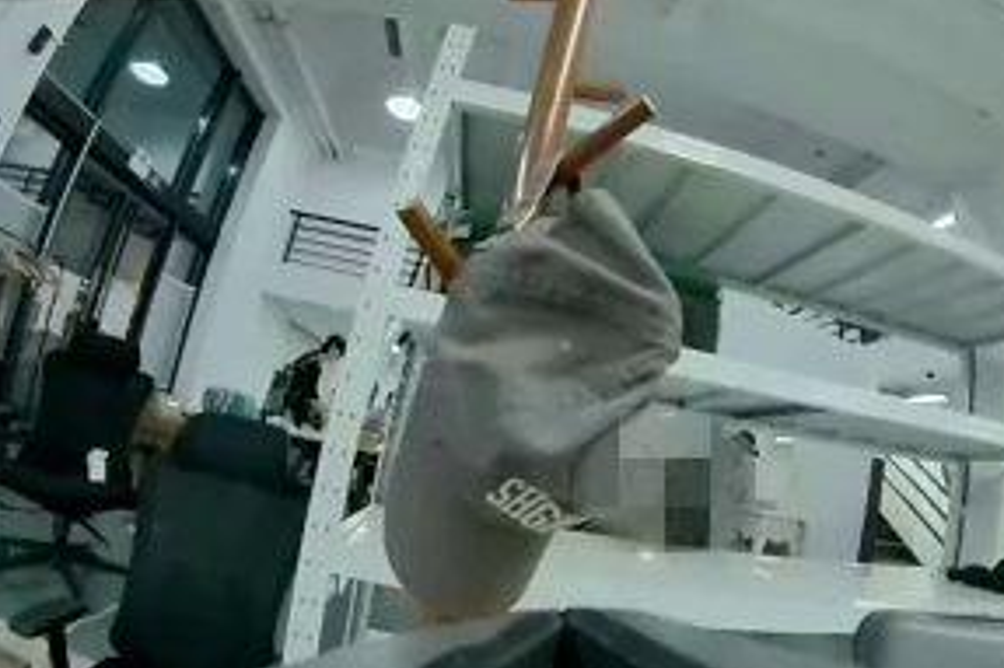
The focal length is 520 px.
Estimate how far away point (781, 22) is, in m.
1.65
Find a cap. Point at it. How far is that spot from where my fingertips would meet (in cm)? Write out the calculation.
Where the fingertips would meet: pixel (591, 603), depth ≈ 11.0 cm
Cap: pixel (522, 400), depth ≈ 25.0 cm
Ahead = object depth − fingertip depth = 25.0 − 11.0 = 14.0 cm
Right of the fingertips ≈ -2.3 cm
Down from the fingertips ≈ -3.5 cm
Total distance = √(ahead² + right² + down²) = √(14.0² + (-2.3)² + (-3.5)²) = 14.6 cm
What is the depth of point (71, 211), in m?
3.26
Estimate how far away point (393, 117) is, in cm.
570.4
